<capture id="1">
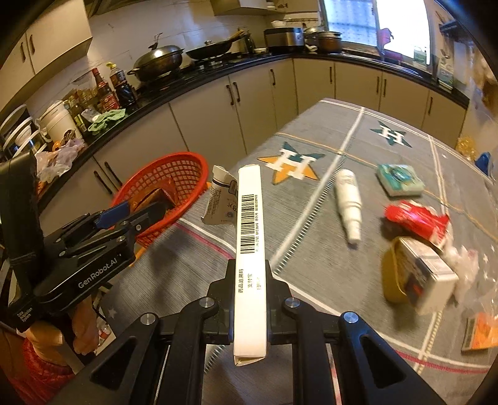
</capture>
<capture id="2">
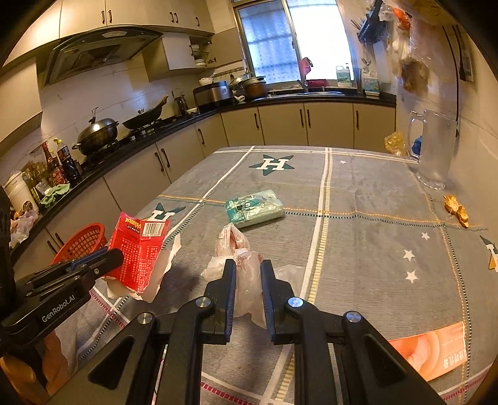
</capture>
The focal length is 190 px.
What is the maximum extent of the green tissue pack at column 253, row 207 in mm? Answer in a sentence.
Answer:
Along its longest axis, the green tissue pack at column 253, row 207 measures 76 mm.
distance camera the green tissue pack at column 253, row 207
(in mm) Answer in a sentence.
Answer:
The green tissue pack at column 253, row 207 has a depth from the camera of 261 mm.
